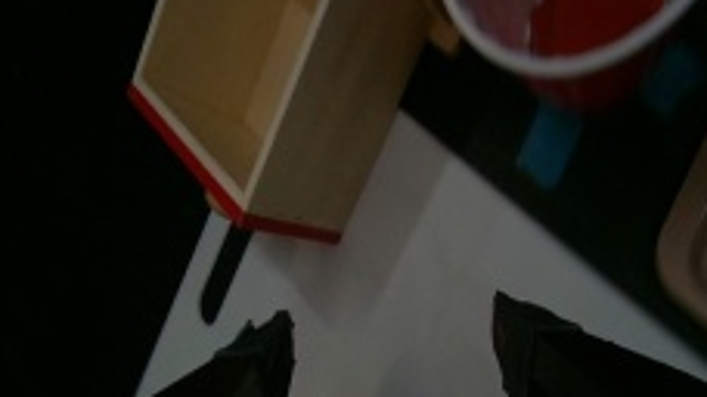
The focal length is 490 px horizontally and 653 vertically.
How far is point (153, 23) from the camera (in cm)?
28.3
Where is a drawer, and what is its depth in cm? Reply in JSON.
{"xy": [280, 57], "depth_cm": 34.7}
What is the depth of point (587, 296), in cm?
24.0
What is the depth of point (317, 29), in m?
0.221
